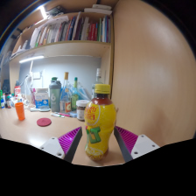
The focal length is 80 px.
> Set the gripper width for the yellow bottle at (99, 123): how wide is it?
roughly 5.6 centimetres
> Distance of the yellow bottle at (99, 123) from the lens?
I'd say 12.9 centimetres.
